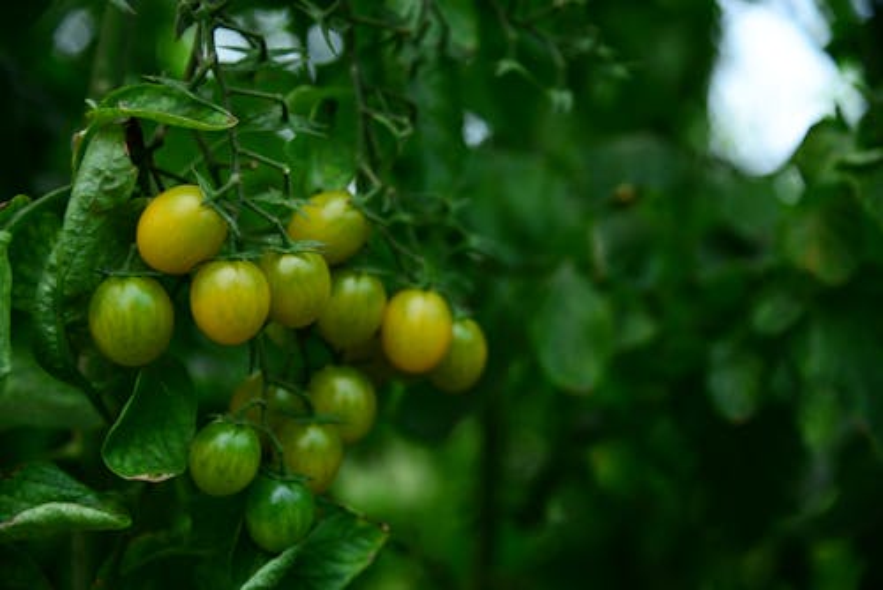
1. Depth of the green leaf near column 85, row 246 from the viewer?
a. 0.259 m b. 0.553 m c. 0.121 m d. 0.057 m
b.
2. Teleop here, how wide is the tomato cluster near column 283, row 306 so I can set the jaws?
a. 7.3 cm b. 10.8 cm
b.
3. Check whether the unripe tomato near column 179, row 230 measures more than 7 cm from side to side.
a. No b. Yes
a.
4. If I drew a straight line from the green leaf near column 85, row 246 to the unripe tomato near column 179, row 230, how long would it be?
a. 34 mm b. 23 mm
a.
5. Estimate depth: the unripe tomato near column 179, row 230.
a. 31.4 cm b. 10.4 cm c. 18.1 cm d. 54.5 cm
d.
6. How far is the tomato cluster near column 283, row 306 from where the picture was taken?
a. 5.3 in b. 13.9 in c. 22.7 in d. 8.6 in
c.
